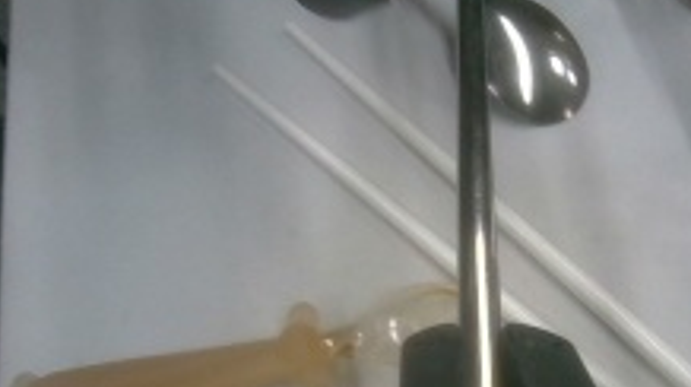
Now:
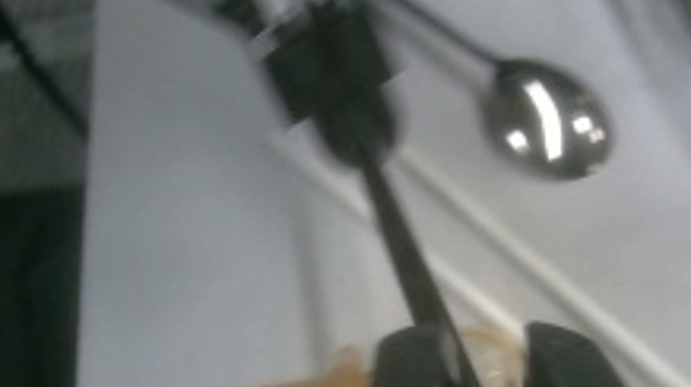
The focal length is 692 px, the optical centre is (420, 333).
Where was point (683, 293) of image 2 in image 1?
[660, 250]
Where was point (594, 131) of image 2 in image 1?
[569, 73]
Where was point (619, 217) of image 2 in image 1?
[594, 167]
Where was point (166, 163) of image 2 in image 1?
[96, 95]
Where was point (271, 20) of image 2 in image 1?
moved
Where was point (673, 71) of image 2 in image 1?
[653, 10]
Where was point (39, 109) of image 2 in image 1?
out of view
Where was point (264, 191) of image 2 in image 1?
[208, 130]
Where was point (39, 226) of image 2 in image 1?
out of view
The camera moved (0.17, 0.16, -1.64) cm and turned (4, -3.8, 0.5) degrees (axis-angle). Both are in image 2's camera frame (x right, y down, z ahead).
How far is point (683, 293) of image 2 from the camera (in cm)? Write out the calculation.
Same point in image 1: (660, 250)
Lens distortion: small
Without the rotation = (660, 250) rotated by (-4, 3.8, -0.5) degrees = (711, 295)
Parallax in x = 711 - 683 = 28 px
Pixels from centre = 711 - 420 = 291 px
Depth = (focal length · move right - pixels from centre · move ahead) / parallax = (692 · 0.17 - 291 · (-1.64)) / 28 = (117.64 - (-477.24)) / 28 = 594.88 / 28 = 21.2 cm
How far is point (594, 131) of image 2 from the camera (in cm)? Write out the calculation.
Same point in image 1: (569, 73)
Lens distortion: small
Without the rotation = (569, 73) rotated by (-4, 3.8, -0.5) degrees = (612, 122)
Parallax in x = 612 - 594 = 18 px
Pixels from centre = 612 - 420 = 192 px
Depth = (focal length · move right - pixels from centre · move ahead) / parallax = (692 · 0.17 - 192 · (-1.64)) / 18 = (117.64 - (-314.88)) / 18 = 432.52 / 18 = 24.0 cm
